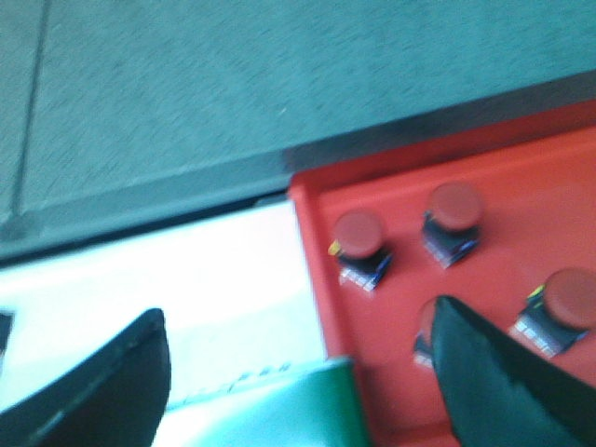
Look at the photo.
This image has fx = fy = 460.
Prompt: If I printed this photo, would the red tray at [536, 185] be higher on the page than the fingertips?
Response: Yes

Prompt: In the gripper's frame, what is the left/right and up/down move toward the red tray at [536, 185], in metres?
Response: Right: 0.203m, down: 0.047m

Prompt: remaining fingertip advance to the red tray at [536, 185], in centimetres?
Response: 28.4cm

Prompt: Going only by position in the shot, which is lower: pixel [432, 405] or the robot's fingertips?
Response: Pixel [432, 405]

